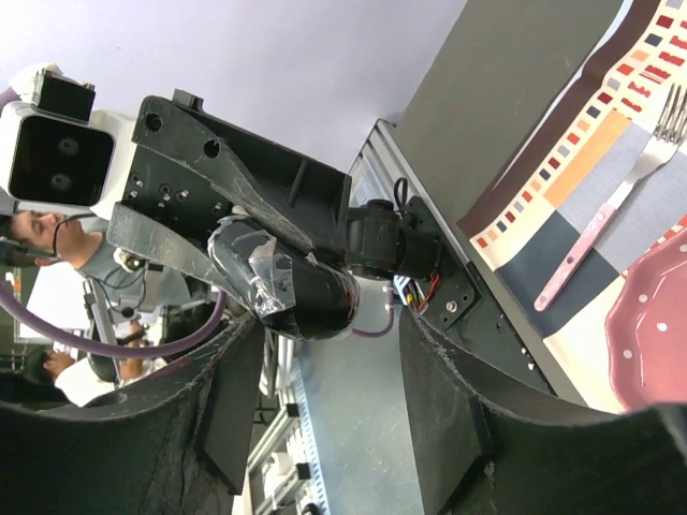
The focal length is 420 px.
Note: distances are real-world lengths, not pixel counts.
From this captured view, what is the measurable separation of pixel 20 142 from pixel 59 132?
16mm

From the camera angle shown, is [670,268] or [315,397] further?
[315,397]

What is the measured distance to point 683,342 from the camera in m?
0.298

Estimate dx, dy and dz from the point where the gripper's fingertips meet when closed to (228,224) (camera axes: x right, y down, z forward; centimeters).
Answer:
(-3.8, -3.3, 0.4)

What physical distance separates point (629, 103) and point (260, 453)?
901 millimetres

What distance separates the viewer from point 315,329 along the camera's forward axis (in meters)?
0.130

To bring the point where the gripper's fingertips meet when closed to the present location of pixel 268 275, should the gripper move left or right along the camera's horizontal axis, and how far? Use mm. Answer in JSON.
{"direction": "left", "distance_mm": 19}

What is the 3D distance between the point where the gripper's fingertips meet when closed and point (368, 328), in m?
0.535

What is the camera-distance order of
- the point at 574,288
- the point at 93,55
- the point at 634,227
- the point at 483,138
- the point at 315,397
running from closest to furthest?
the point at 634,227, the point at 574,288, the point at 483,138, the point at 93,55, the point at 315,397

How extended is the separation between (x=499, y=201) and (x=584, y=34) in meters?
0.182

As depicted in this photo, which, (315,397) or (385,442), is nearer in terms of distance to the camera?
(385,442)

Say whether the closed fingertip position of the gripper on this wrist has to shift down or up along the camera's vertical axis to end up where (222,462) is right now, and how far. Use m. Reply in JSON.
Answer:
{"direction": "down", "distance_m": 0.023}

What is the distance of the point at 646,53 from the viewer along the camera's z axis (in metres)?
0.358

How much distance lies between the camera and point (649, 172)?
0.341 metres

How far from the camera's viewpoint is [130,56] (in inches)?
22.85

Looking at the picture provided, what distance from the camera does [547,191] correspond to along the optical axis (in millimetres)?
425

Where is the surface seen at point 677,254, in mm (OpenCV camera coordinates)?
(245, -5, 304)

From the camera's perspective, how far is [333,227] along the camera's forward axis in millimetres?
163

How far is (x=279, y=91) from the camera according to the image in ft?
2.193

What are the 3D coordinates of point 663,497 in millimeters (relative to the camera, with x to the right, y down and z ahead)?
(26, 19, 33)

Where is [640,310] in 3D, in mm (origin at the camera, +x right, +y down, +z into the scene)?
(231, 39, 323)

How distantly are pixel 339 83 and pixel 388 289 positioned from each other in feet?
1.127

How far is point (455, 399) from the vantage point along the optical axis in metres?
0.077

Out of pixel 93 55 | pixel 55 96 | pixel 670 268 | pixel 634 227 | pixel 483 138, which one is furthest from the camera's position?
pixel 93 55

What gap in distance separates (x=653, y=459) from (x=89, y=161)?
24.3 centimetres

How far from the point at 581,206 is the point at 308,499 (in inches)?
26.14

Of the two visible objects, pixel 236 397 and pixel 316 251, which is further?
pixel 316 251
